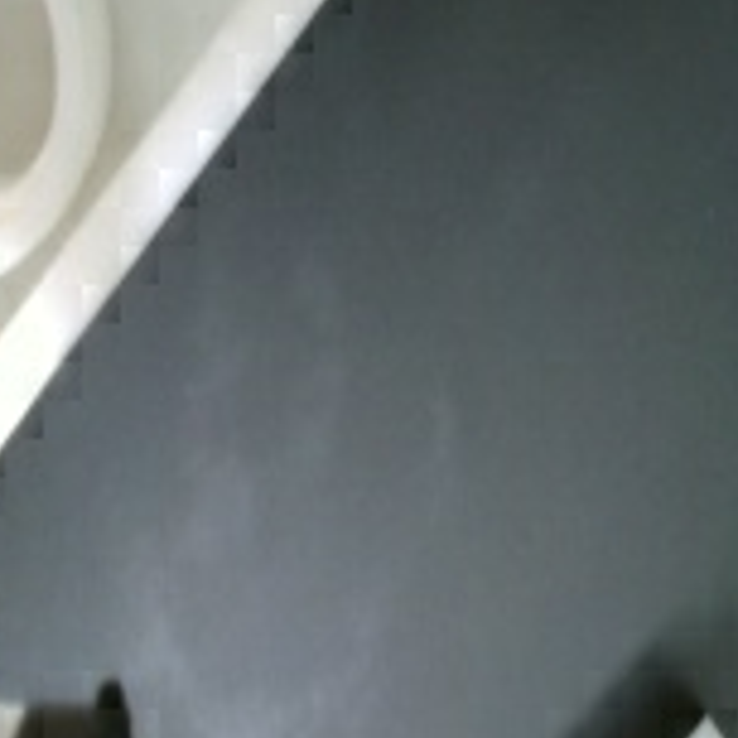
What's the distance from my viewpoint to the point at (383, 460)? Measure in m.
Around 0.150m.
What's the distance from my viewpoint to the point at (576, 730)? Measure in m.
Around 0.168m.
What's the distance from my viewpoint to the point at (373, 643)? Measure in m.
Around 0.155m.
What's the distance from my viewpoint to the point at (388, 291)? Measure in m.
Around 0.146m.
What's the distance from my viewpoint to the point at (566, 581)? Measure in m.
Around 0.162m.
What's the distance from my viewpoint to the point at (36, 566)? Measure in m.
Around 0.141m.
